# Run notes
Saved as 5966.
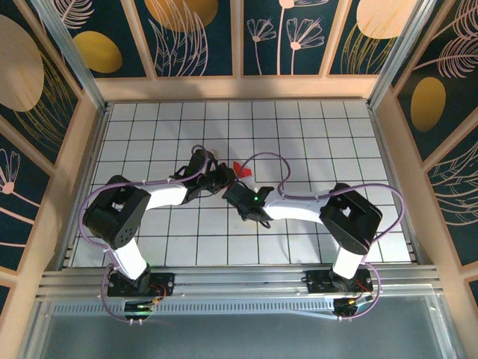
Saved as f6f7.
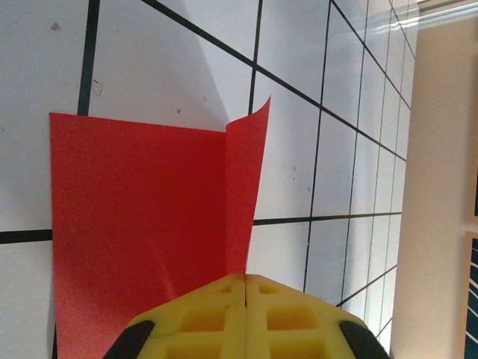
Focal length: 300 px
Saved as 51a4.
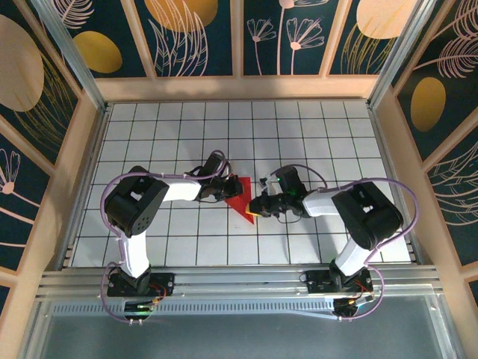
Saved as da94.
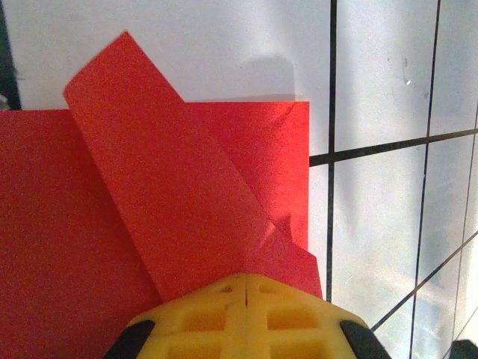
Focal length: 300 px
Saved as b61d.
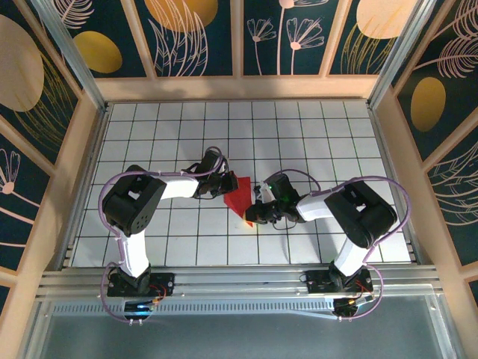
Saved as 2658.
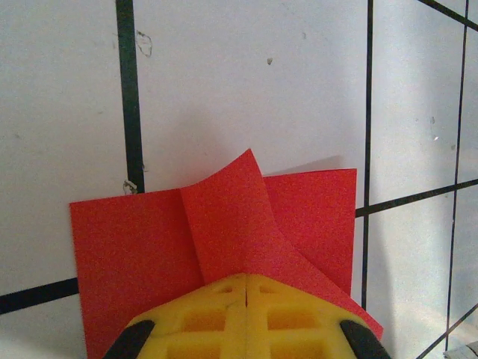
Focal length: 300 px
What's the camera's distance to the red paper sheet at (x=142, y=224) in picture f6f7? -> 130 mm.
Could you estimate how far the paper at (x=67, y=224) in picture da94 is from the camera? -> 60 mm.
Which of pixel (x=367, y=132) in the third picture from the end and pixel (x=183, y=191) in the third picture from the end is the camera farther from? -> Pixel (x=367, y=132) in the third picture from the end.
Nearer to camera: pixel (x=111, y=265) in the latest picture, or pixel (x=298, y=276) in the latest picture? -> Pixel (x=111, y=265) in the latest picture.
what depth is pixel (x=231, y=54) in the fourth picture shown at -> 82 mm.
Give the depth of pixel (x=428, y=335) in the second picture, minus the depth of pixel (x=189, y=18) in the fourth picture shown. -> 511 mm.
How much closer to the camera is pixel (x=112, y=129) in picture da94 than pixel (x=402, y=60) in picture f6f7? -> 433 mm.
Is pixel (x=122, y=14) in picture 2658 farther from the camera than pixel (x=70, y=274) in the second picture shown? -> No.
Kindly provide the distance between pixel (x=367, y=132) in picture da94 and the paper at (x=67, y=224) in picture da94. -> 122 mm.
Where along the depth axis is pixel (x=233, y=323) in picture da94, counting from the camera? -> 64 mm.
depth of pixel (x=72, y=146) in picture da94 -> 59 mm.
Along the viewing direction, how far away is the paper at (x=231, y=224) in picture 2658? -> 85 mm.
